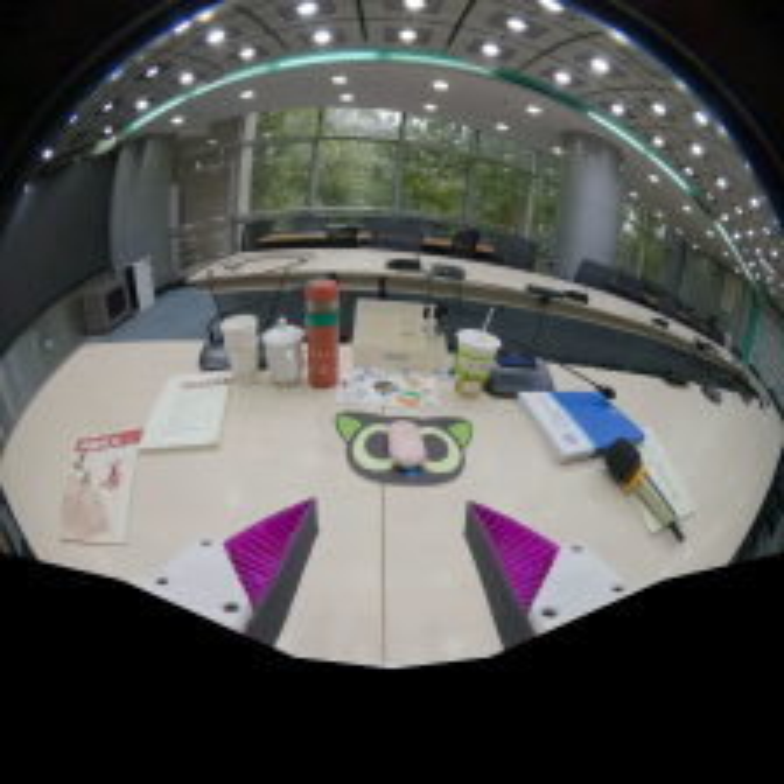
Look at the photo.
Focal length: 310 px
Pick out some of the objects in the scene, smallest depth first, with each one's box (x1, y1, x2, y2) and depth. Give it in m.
- black microphone: [606, 438, 686, 542], 0.424 m
- pink computer mouse: [388, 420, 427, 469], 0.485 m
- white paper booklet: [140, 371, 231, 452], 0.522 m
- cat face mouse pad: [336, 413, 472, 486], 0.528 m
- red thermos bottle: [304, 280, 340, 388], 0.535 m
- white cup: [220, 315, 259, 385], 0.548 m
- blue book: [518, 392, 644, 462], 0.558 m
- white lidded mug: [262, 318, 304, 385], 0.571 m
- green paper cup: [455, 329, 500, 399], 0.573 m
- sticker sheet: [340, 368, 438, 410], 0.664 m
- beige box: [354, 298, 444, 371], 0.738 m

